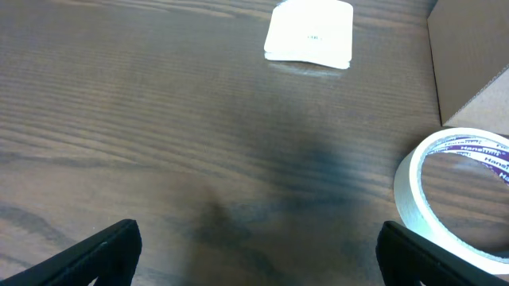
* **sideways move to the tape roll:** Right 152 mm.
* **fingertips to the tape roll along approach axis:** 90 mm.
